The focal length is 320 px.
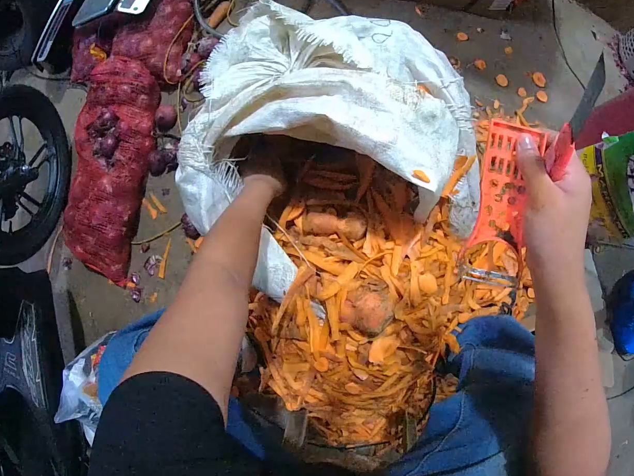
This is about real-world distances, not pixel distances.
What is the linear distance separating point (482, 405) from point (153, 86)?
95.4 centimetres

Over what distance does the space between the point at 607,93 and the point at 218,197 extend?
1.268m

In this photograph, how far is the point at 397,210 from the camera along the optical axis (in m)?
0.550

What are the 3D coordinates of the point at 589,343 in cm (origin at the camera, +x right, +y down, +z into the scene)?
(19.4, 7.6, 16.0)

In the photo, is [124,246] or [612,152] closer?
[612,152]

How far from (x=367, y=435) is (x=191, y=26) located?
49.11 inches

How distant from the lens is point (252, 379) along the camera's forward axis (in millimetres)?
756

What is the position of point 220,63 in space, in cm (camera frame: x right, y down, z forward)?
(-17.0, -28.8, 45.9)

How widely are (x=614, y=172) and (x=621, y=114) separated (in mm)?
178

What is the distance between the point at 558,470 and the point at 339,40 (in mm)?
590

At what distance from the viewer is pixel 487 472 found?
0.772ft

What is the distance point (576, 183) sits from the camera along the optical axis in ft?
0.527

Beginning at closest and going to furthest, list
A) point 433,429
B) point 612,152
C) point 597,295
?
point 433,429 → point 612,152 → point 597,295

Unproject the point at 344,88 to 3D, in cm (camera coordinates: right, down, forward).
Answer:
(2.9, -18.9, 37.2)

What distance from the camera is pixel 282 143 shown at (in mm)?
626

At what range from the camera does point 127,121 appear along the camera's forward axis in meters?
0.687

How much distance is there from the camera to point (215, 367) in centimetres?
22.6

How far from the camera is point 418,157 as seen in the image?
0.378m

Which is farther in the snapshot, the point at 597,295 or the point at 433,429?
the point at 597,295

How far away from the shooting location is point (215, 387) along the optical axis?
0.684 feet

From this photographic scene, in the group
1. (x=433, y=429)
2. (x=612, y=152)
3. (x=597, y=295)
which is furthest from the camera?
(x=597, y=295)

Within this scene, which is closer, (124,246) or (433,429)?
(433,429)

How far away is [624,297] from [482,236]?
3.181 ft
